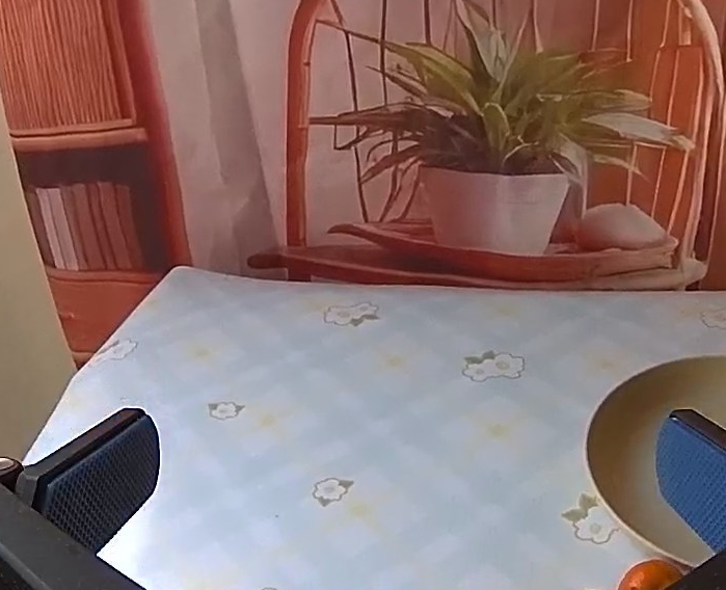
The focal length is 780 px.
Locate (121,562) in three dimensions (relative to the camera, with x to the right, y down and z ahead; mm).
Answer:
(-141, 157, 421)

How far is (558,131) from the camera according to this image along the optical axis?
679 millimetres

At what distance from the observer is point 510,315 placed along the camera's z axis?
62.0cm

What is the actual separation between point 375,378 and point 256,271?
0.296m

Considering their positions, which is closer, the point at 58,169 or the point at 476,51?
the point at 476,51

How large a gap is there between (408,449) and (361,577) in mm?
107

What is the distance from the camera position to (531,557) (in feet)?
1.325

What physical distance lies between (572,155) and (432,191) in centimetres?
13.8

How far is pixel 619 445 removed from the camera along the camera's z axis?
45.8 centimetres

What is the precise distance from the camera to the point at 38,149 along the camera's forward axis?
0.781 meters

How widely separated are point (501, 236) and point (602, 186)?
0.359 feet

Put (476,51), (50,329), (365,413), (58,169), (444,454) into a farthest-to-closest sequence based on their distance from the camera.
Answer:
(50,329) > (58,169) > (476,51) > (365,413) > (444,454)

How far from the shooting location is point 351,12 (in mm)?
658

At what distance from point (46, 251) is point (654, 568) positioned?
74.0 cm

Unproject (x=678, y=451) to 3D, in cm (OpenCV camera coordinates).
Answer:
(5.5, 2.8, 12.8)

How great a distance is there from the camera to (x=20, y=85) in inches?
29.35

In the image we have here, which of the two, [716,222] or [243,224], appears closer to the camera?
[716,222]

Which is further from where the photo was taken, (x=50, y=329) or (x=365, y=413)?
(x=50, y=329)

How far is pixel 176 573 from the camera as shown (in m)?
0.412

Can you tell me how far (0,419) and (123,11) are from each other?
66.9 cm

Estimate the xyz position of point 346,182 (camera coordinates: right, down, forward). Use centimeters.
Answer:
(-1.6, -10.9, 75.3)

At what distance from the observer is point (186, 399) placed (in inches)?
21.86

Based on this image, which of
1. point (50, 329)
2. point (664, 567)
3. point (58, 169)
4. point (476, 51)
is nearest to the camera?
point (664, 567)
